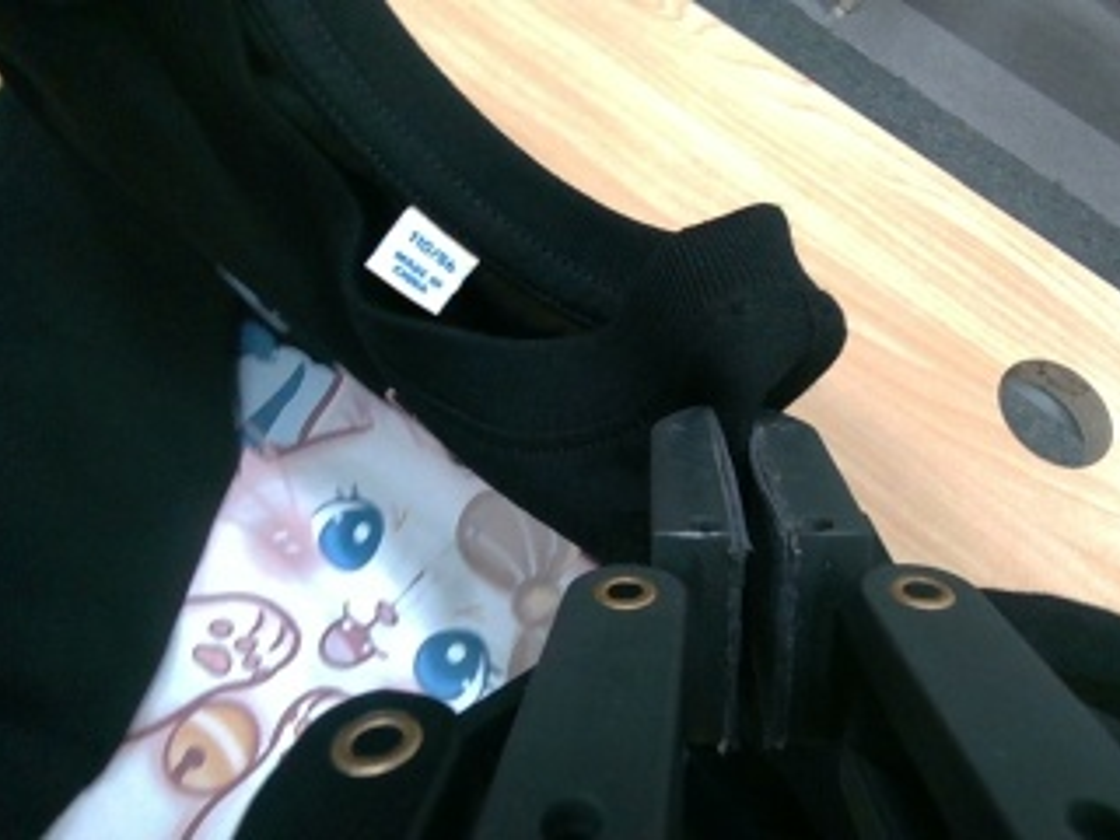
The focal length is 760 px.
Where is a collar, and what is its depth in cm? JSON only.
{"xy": [726, 257], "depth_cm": 9.8}
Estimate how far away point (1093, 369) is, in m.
0.322
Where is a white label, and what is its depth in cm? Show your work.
Position in the image: (425, 260)
Endpoints: (389, 235), (458, 289)
Size in pixels = √((458 − 389)² + (289 − 235)²) = 88 px
Real size ≈ 1.4 cm
Depth = focal length × real size / size in pixels = 760 × 1.4 / 88 = 12.1 cm
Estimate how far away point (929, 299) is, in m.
0.324
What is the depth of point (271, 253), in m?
0.134
